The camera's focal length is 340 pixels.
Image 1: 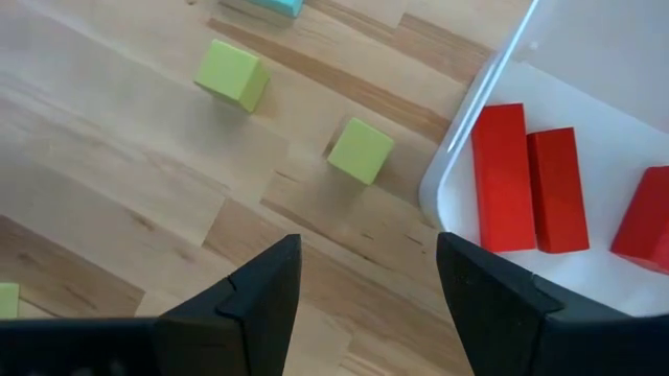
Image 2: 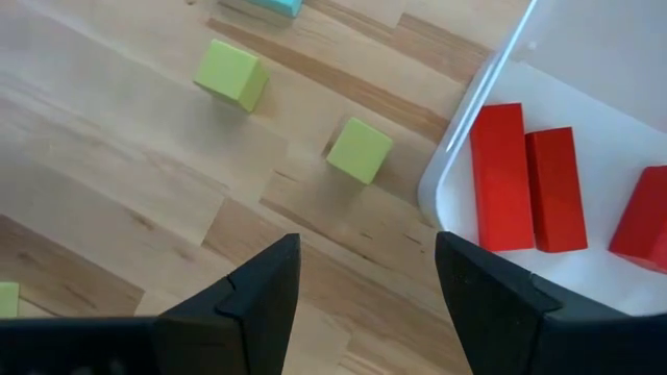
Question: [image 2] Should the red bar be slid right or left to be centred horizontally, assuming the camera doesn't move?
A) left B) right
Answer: A

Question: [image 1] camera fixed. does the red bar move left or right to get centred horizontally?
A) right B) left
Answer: B

